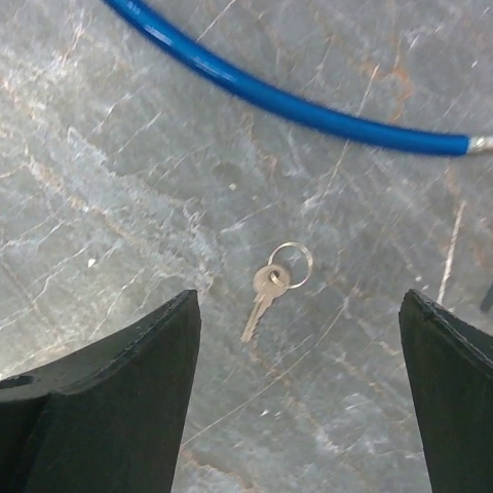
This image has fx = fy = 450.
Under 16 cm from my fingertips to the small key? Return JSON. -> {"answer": true}
